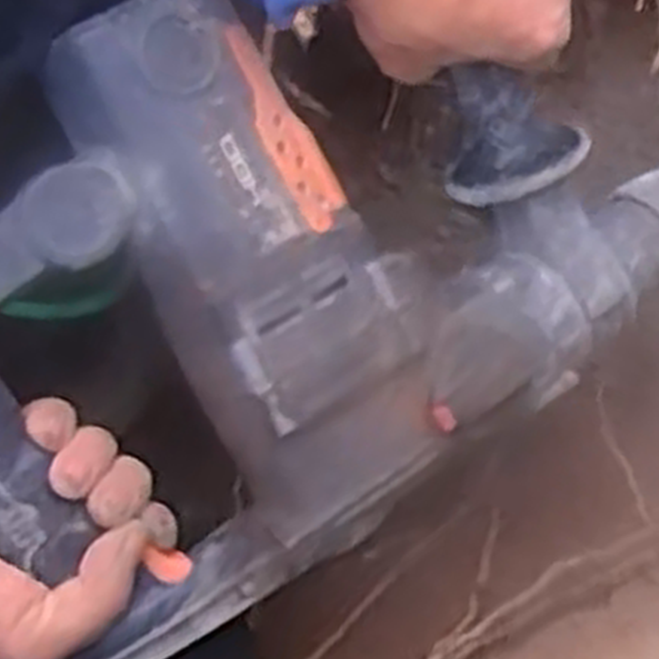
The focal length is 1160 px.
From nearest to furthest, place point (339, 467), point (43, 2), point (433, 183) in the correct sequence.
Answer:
point (43, 2) < point (339, 467) < point (433, 183)

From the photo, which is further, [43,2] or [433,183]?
[433,183]

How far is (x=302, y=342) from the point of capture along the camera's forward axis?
45.7 centimetres

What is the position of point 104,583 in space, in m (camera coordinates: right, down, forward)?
(-0.083, 0.094, 0.442)

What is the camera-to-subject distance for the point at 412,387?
0.476 m

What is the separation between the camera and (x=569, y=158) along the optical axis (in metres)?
0.498

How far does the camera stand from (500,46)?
452 mm

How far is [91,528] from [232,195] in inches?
5.39

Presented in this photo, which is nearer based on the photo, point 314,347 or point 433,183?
point 314,347

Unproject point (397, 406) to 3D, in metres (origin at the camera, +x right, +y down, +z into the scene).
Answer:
(0.028, 0.031, 0.476)

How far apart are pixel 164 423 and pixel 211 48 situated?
0.614 ft

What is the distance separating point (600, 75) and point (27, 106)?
44.9 cm

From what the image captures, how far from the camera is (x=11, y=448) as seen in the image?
44.5 centimetres

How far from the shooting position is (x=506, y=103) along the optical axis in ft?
1.617

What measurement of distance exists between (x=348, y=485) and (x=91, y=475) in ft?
0.334

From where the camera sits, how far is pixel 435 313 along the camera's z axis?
1.651 feet

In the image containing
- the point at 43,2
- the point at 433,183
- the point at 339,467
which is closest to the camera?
the point at 43,2

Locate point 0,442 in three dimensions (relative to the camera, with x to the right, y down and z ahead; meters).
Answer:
(-0.123, 0.042, 0.444)

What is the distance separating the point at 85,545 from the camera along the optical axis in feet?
1.466

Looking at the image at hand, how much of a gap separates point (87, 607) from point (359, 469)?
11.7 cm

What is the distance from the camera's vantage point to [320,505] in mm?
472

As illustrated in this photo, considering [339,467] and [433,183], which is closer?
[339,467]

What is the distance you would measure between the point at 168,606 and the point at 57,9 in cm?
23.2
